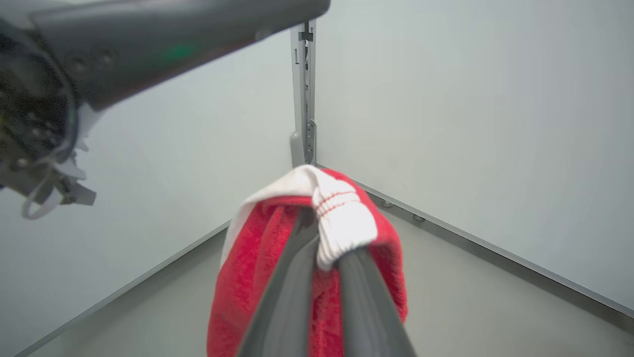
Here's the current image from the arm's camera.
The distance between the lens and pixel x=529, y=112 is 17.2 in.
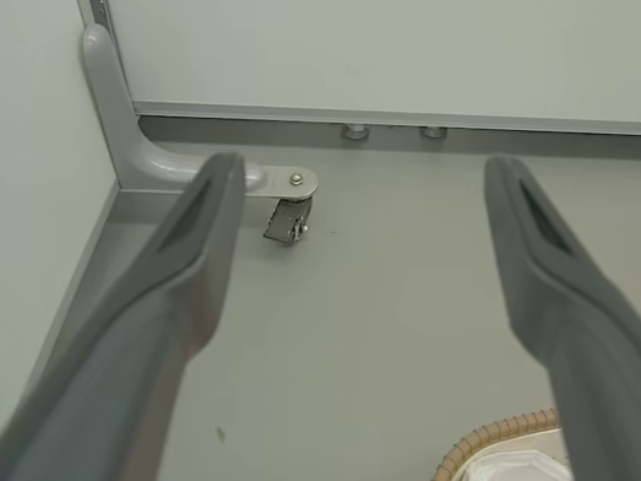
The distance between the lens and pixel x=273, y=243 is 26.7 in.
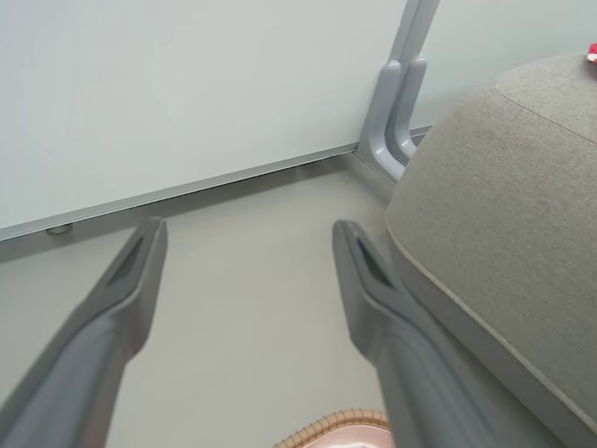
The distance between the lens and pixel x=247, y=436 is 17.6 in.
